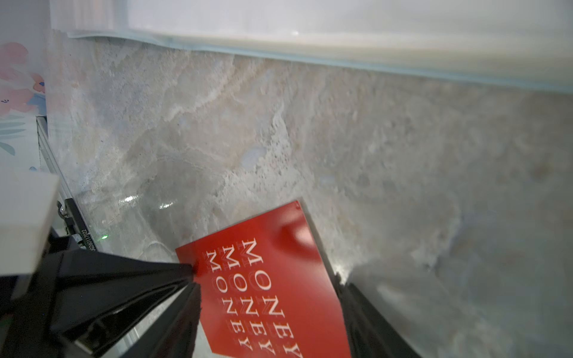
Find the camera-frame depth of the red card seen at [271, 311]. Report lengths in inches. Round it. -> about 5 inches
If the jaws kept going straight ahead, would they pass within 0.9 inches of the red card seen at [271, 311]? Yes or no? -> no
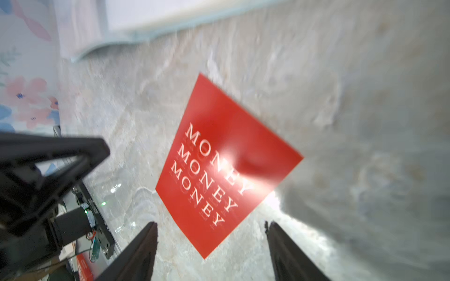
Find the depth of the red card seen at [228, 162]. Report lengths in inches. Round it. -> about 5 inches
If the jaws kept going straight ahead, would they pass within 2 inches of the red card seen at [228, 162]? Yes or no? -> yes
